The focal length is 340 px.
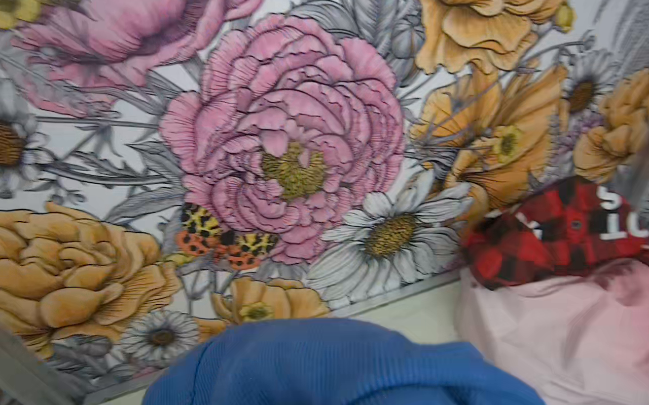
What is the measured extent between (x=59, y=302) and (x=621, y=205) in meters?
0.850

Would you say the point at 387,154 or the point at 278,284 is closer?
the point at 387,154

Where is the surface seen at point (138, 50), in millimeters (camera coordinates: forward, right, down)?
(402, -202, -154)

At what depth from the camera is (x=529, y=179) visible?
651 mm

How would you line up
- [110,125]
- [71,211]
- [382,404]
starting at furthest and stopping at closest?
[71,211], [110,125], [382,404]

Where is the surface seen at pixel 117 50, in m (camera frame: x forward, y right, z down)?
(0.398, -0.222, -0.152)

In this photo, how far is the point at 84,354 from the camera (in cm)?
59.7

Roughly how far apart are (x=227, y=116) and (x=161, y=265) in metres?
0.250

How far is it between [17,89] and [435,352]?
0.488 metres

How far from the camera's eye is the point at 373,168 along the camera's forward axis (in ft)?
1.817

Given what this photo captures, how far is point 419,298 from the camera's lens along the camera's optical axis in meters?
0.666

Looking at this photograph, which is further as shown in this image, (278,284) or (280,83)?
(278,284)

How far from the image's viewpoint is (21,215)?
456 mm

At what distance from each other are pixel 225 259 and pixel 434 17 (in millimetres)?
456

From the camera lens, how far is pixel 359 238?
0.620 metres

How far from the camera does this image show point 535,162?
2.077ft

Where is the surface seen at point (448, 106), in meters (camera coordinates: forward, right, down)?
(0.528, 0.193, -0.138)

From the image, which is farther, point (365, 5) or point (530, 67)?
point (530, 67)

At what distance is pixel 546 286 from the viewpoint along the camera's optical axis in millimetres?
485

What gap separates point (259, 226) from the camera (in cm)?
55.6

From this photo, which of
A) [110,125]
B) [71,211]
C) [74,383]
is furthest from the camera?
[74,383]

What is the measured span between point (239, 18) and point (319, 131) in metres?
0.161

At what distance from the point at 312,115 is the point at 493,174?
1.190 ft
